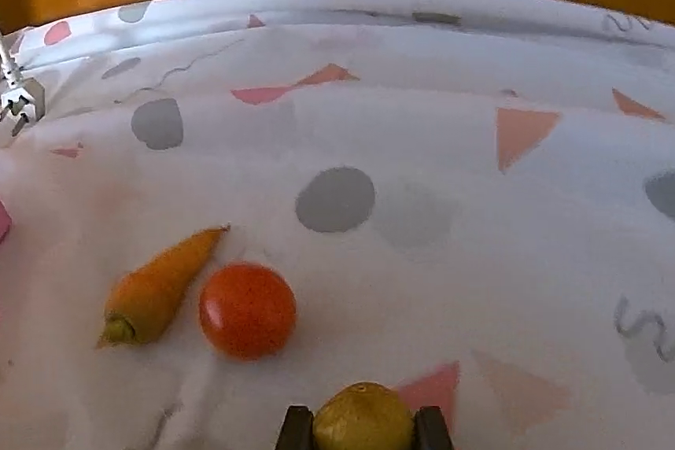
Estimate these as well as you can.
If the gripper were directly over the orange-green fruit seen at 362,432 but should be over the tomato seen at 248,311, which way should it shift to correct the error, right or left? -> left
To separate the tomato seen at 248,311 from the orange-green fruit seen at 362,432 by inserting the gripper between them, on which side of the orange-green fruit seen at 362,432 does it enter in the image, right or left? -> left
